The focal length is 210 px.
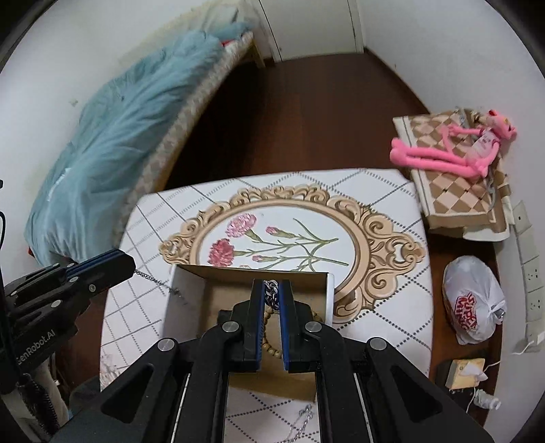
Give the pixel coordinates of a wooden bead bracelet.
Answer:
(269,337)

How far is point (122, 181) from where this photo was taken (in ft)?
1.37

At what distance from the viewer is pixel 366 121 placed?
3.091 ft

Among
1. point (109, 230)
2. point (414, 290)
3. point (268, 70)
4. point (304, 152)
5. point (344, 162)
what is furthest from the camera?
point (268, 70)

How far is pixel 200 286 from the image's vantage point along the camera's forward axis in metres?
0.27

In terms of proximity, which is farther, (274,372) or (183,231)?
(183,231)

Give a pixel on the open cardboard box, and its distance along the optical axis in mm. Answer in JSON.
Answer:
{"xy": [329, 300], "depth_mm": 166}

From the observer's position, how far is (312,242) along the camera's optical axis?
27.1 centimetres

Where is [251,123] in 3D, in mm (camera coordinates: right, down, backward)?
(-121, -673, -1182)

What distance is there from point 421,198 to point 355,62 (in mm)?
1685

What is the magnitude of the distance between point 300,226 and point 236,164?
860 millimetres

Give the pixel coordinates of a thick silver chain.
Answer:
(271,289)

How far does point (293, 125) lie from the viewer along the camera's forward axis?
1067 mm

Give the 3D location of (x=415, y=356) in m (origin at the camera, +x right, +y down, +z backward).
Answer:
(0.168, 0.145, -0.168)

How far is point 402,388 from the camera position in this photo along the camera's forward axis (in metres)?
0.05

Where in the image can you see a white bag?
[473, 300]

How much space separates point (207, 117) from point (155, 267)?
145.0cm

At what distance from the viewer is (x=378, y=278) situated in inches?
8.85

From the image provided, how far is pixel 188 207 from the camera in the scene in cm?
36.7

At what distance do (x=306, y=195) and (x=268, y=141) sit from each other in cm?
87.0

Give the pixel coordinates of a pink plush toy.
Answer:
(450,150)

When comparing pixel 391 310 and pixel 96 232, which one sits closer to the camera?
pixel 391 310
